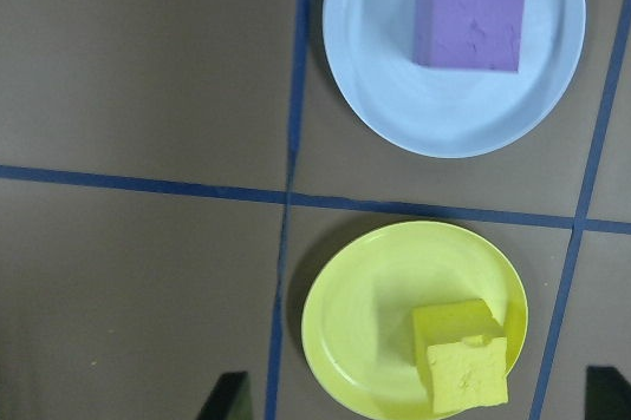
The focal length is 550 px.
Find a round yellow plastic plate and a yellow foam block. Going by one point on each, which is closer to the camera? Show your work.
Round yellow plastic plate: at (360, 326), depth ≈ 46.0 cm
Yellow foam block: at (463, 355), depth ≈ 39.9 cm
Comparison: 39.9 < 46.0
Answer: yellow foam block
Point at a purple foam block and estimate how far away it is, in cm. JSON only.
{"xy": [470, 19], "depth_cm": 33.4}
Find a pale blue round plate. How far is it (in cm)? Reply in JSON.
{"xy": [371, 43], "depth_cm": 39.5}
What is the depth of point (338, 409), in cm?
48.6
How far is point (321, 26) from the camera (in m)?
0.394
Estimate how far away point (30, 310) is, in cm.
43.8
